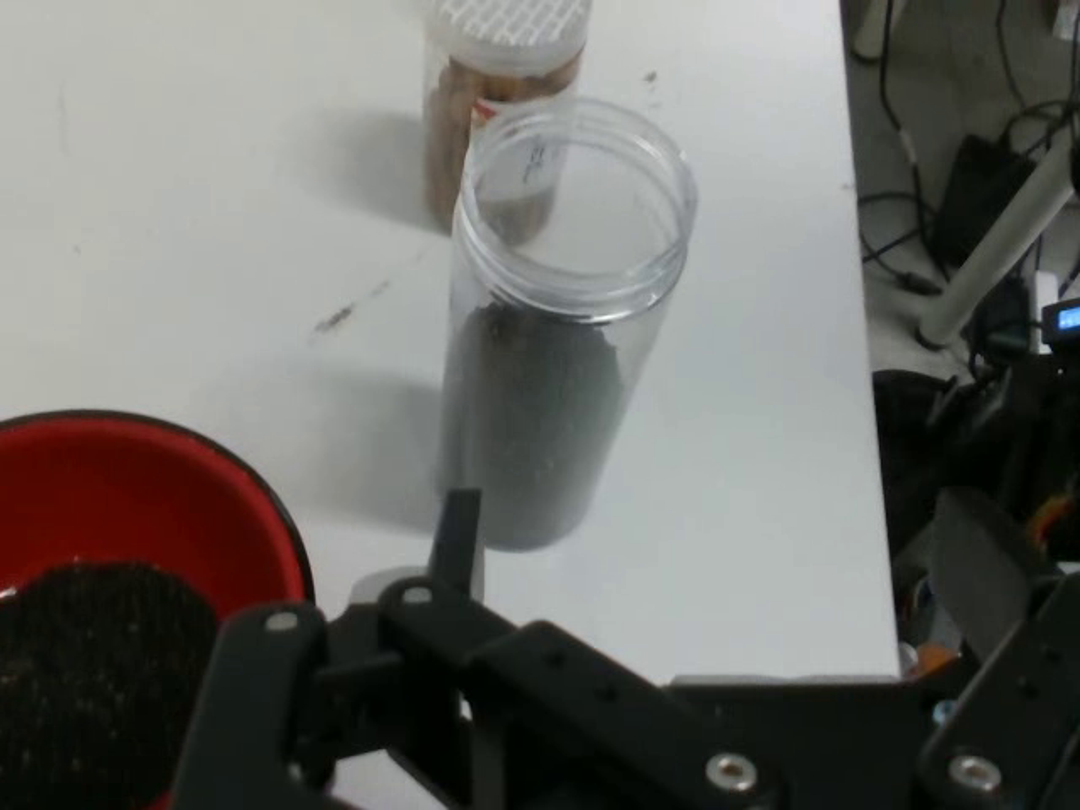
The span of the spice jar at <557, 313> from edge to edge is 2.4 in.
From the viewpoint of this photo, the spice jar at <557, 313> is 10.4 in away.
